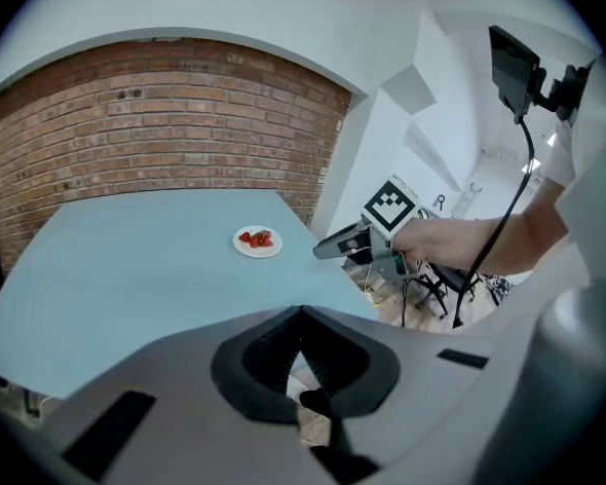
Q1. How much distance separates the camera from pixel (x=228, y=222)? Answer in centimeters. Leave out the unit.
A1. 51.3

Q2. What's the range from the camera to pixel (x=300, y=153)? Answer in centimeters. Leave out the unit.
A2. 80.8

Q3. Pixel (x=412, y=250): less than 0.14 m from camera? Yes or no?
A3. No.

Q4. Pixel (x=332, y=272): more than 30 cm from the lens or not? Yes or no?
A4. Yes.

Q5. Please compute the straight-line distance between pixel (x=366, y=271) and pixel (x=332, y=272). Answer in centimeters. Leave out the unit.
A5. 143.0

